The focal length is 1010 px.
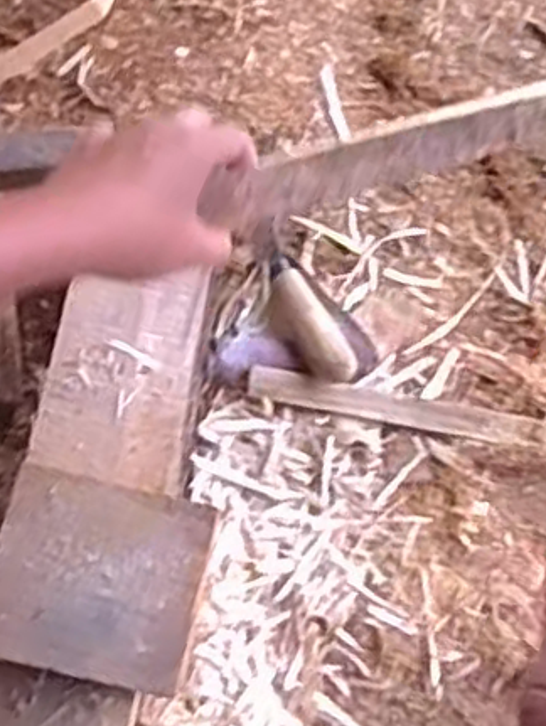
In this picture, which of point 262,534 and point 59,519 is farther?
point 262,534

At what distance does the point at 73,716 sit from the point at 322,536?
185 millimetres

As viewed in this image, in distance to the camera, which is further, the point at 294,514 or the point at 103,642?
the point at 294,514

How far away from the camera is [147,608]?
1.866 feet

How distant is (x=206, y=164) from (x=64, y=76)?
294 millimetres

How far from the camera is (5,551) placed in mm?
571

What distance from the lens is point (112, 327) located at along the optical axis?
660 mm

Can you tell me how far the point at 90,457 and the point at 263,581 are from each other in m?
0.14

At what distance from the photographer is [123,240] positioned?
470 mm

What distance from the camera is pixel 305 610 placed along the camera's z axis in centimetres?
65.9

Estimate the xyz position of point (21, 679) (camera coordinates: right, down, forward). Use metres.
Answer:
(-0.148, 0.186, 0.615)

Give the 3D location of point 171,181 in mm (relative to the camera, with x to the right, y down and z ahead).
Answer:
(-51, -91, 498)

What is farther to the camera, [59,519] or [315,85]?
[315,85]

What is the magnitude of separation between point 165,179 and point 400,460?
27.5 cm

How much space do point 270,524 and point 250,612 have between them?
0.183 feet

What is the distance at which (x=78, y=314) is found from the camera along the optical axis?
659 millimetres

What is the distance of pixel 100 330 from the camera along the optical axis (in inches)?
25.94

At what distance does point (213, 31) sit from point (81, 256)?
1.229 feet

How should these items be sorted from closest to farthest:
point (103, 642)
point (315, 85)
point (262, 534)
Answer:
point (103, 642) → point (262, 534) → point (315, 85)

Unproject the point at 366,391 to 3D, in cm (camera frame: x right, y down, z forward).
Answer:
(6.3, 1.9, 68.3)

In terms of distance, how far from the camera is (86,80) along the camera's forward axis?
0.76 meters

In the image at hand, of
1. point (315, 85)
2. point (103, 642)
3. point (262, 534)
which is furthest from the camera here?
point (315, 85)

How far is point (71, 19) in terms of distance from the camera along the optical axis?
2.508 ft
